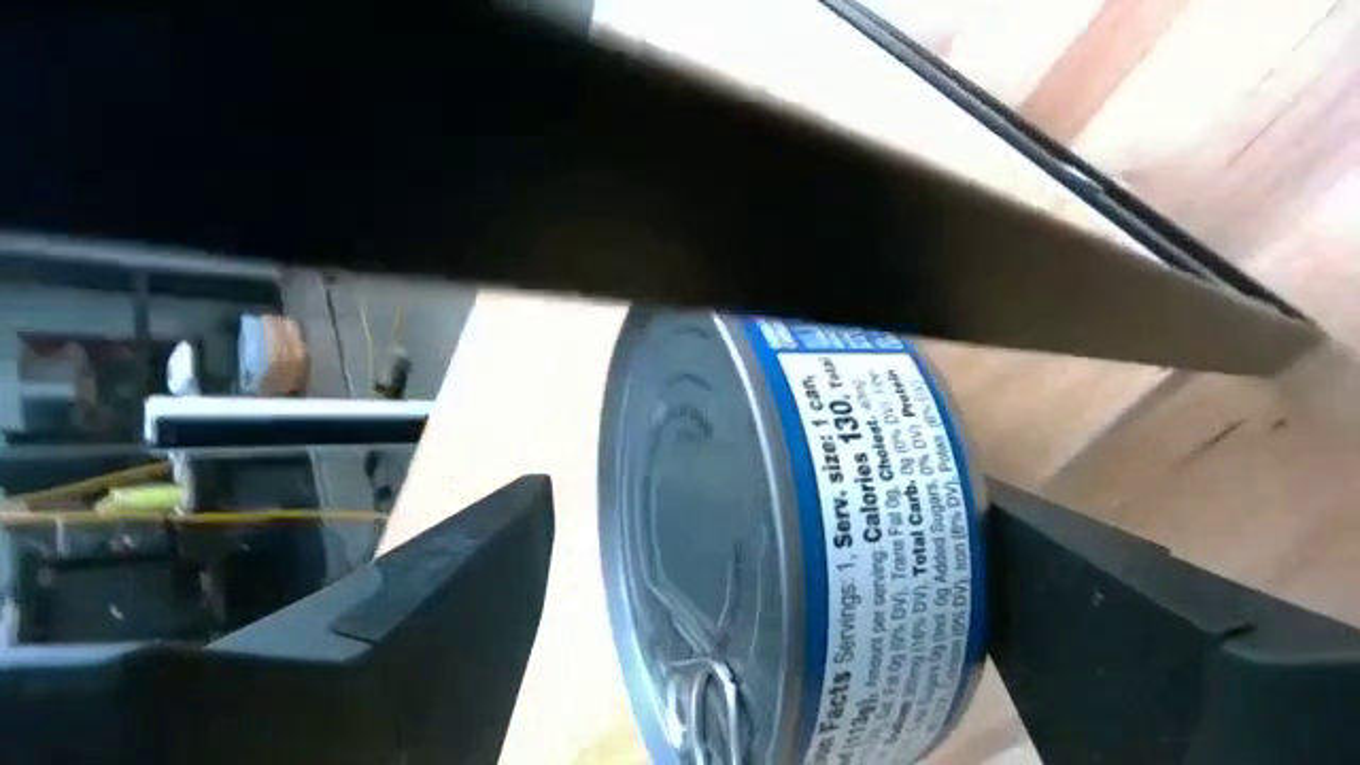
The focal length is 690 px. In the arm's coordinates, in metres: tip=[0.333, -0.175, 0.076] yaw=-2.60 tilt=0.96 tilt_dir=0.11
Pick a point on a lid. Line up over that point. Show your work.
Lid: at (681, 555)
Going straight down, the gripper lands at: (756, 501)
Error right in the image ≈ -0.011 m
Error up in the image ≈ -0.011 m
Image right, in the arm's axes = (cos(yaw), sin(yaw)) = (cos(-2.60), sin(-2.60)) = (-0.857, -0.516)
Image up, in the arm's axes = (-sin(yaw), cos(yaw)) = (0.516, -0.857)
Move = error right * image right + error up * image up = -0.011 * (-0.857, -0.516) + (-0.011) * (0.516, -0.857) = (0.004, 0.015) m
New position = tip + move = (0.333, -0.175) + (0.004, 0.015) = (0.337, -0.160) m
Distance to move = sqrt(0.004^2 + 0.015^2) = 0.016 m
Already lined up (within 0.02 m)? 0.016 < 0.02, so yes
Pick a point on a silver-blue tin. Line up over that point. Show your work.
Silver-blue tin: at (787, 530)
Going straight down, the gripper lands at: (756, 501)
Error right in the image ≈ 0.018 m
Error up in the image ≈ -0.001 m
Image right, in the arm's axes = (cos(yaw), sin(yaw)) = (cos(-2.60), sin(-2.60)) = (-0.857, -0.516)
Image up, in the arm's axes = (-sin(yaw), cos(yaw)) = (0.516, -0.857)
Move = error right * image right + error up * image up = 0.018 * (-0.857, -0.516) + (-0.001) * (0.516, -0.857) = (-0.016, -0.008) m
New position = tip + move = (0.333, -0.175) + (-0.016, -0.008) = (0.317, -0.183) m
Distance to move = sqrt((-0.016)^2 + (-0.008)^2) = 0.018 m
Already lined up (within 0.02 m)? 0.018 < 0.02, so yes
